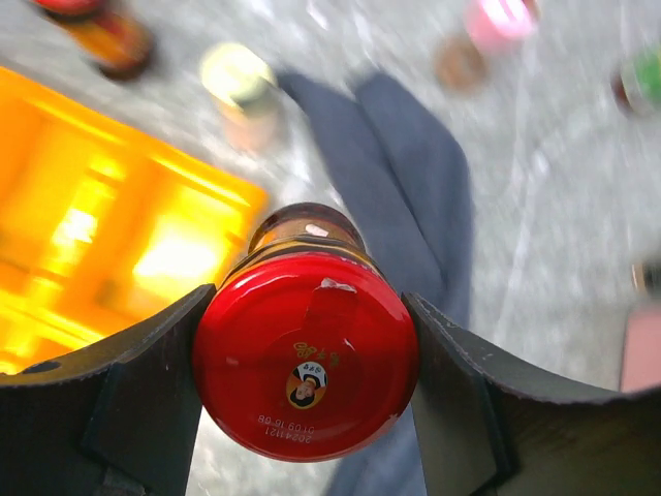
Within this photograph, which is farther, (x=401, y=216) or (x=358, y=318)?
(x=401, y=216)

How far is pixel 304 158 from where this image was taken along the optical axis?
1.386ft

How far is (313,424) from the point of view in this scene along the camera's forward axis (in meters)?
0.118

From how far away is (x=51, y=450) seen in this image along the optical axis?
0.060 m

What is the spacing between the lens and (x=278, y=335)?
0.109m

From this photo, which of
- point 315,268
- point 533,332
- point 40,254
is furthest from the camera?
point 533,332

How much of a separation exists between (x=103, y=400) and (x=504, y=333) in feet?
1.405

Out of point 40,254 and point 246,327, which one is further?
point 40,254

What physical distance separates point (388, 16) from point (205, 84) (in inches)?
8.40

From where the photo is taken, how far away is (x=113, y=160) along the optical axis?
330 mm

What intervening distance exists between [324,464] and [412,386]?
33.7 cm

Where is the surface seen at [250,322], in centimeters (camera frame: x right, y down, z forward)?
(-2.1, 1.9, 10.8)

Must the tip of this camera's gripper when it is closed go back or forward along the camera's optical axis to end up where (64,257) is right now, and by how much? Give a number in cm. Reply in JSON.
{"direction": "forward", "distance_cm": 17.3}

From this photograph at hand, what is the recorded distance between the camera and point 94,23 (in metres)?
0.317

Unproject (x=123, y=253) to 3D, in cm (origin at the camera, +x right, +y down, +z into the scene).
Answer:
(-20.4, 0.3, 39.9)

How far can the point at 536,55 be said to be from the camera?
45.2 cm

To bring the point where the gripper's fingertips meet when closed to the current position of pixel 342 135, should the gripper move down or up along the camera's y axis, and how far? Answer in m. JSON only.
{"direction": "up", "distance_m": 0.133}

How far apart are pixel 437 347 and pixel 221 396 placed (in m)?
0.061

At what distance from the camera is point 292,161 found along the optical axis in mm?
421

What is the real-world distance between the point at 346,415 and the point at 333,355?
2.0cm

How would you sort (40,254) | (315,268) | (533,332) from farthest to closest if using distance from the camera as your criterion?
(533,332) > (40,254) > (315,268)

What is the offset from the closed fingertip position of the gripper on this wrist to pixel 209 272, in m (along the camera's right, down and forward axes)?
(-0.114, 0.004, 0.256)

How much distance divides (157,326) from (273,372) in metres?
0.033

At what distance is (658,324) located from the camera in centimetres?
39.6

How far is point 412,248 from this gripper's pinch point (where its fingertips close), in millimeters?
275

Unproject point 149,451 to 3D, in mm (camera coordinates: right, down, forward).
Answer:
(-40, 45, 90)

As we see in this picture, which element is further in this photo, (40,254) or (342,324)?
(40,254)
